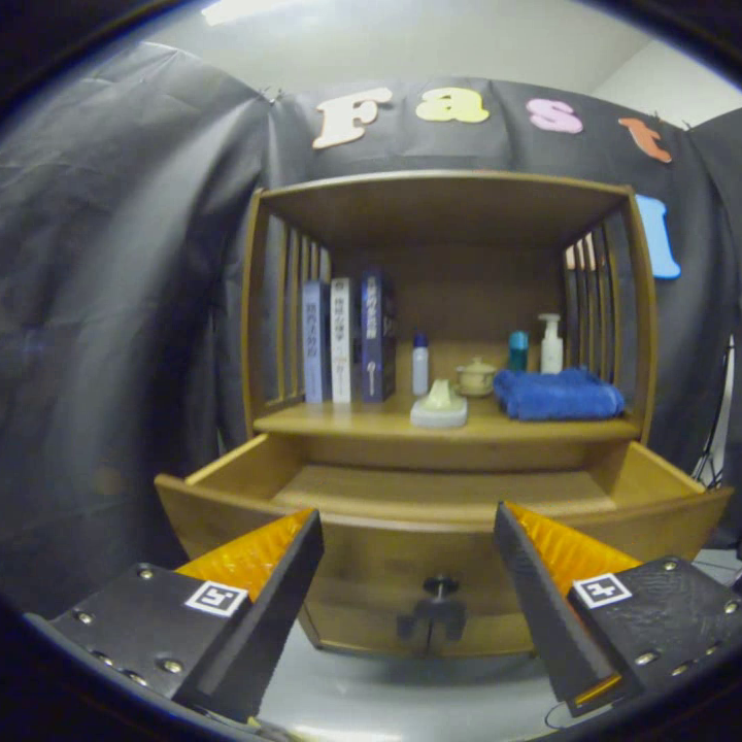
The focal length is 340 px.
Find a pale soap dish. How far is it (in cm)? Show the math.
Location: (439, 408)
Endpoints: (413, 403), (467, 403)
Apparent size = 467 - 413 = 54 px
Actual size ≈ 7.1 cm
Distance = focal length × actual size / apparent size = 340 × 7.1 / 54 = 44.7 cm
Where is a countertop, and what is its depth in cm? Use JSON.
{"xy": [359, 420], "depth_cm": 46.9}
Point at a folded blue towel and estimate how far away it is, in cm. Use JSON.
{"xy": [558, 396], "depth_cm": 43.0}
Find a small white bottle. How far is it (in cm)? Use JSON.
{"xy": [419, 366], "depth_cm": 64.7}
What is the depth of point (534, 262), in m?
0.675
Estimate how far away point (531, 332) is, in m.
0.699
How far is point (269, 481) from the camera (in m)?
0.426
